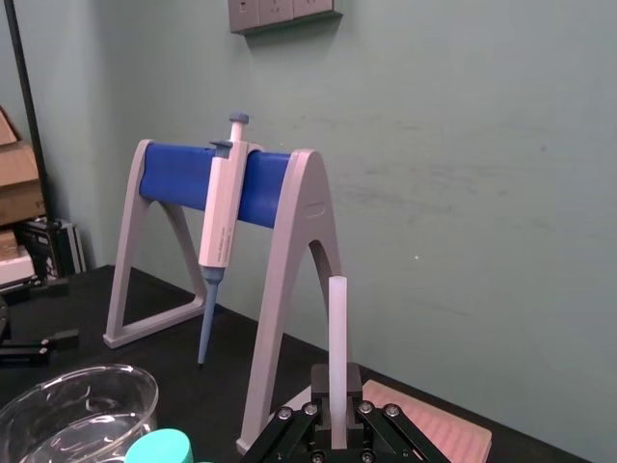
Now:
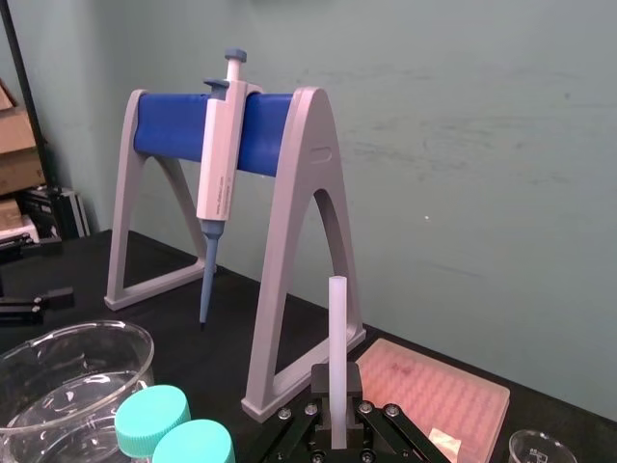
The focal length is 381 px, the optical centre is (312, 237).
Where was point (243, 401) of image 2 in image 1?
[238, 442]
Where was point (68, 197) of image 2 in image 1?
[66, 229]
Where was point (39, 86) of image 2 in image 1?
[44, 122]
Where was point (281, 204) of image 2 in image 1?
[278, 254]
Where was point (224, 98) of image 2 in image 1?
[227, 157]
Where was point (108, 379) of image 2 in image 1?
[112, 419]
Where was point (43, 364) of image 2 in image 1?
[52, 405]
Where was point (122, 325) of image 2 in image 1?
[130, 369]
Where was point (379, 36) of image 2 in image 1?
[370, 89]
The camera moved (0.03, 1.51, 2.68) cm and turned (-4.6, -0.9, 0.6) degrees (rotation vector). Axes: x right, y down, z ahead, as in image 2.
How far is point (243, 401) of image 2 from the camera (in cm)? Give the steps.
In image 1: (238, 442)
Lens distortion: small
With the camera's turn undone = (238, 442) rotated by (4.6, 0.9, -0.6) degrees = (249, 404)
Disparity in x = 249 - 243 = 6 px, too small to triangulate
Depth by eye ≈ 33.6 cm
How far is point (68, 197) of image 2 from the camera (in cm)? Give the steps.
In image 1: (66, 229)
Lens distortion: small
With the camera's turn undone = (66, 229) rotated by (4.6, 0.9, -0.6) degrees = (73, 201)
Disparity in x = 73 - 68 = 5 px, too small to triangulate
Depth by eye ≈ 142.9 cm
